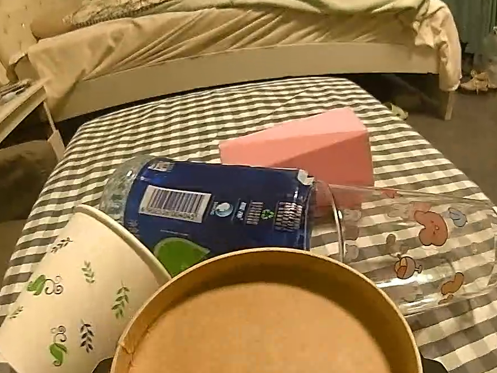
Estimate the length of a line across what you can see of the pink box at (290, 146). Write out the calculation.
Physical size ≈ 9.6 cm
Opposite edges: (219, 146), (369, 146)
Apparent size = 369 − 219 = 150 px
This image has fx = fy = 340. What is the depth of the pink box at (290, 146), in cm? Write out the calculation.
Depth = focal length × physical size ÷ apparent size = 340 × 9.6 ÷ 150 = 21.8 cm
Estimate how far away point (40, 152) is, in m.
0.582
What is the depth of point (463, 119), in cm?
152.9
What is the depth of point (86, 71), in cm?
110.6
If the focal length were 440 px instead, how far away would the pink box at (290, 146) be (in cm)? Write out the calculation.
Depth = focal length × physical size ÷ apparent size = 440 × 9.6 ÷ 150 = 28.2 cm
